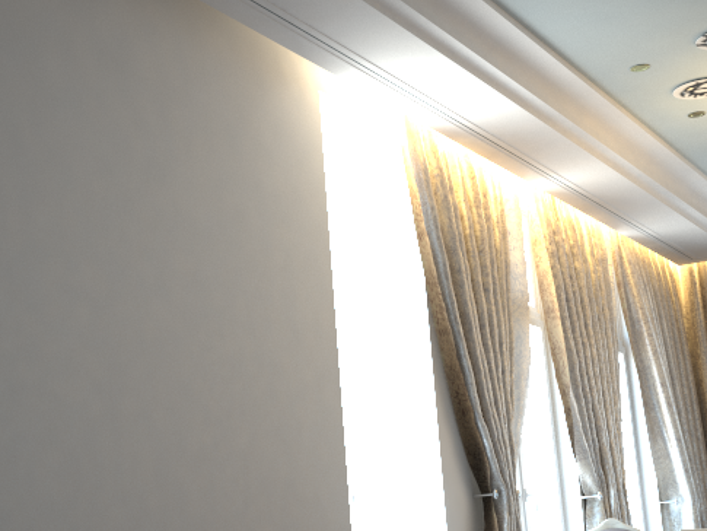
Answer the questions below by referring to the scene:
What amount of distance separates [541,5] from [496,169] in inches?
113

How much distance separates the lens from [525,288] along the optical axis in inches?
425

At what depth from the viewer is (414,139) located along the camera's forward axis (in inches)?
375

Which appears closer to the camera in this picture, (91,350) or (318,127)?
(91,350)

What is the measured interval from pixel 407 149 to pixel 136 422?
380 centimetres

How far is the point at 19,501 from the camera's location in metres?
5.42

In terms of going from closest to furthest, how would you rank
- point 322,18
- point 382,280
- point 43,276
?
point 43,276 < point 322,18 < point 382,280

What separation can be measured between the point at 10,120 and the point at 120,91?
0.88 m

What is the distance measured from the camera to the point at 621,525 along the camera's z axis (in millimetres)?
10637

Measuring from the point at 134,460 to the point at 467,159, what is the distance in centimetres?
489

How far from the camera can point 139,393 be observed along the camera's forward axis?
247 inches

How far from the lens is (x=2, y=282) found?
5.56 meters

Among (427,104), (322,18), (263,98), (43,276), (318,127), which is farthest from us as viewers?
(427,104)

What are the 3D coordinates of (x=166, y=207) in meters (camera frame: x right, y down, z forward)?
(-0.98, -0.30, 6.76)

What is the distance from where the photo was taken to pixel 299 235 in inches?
313

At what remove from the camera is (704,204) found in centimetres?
1304

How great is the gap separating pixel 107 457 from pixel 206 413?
34.2 inches

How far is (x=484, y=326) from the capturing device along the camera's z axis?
981 centimetres

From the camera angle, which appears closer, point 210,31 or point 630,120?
point 210,31

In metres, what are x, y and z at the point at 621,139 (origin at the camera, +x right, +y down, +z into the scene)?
(2.17, -1.02, 10.73)

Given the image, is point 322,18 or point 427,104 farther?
point 427,104

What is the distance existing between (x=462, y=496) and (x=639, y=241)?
16.9 feet

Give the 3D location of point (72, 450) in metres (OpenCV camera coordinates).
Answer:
(-1.28, 0.84, 5.77)
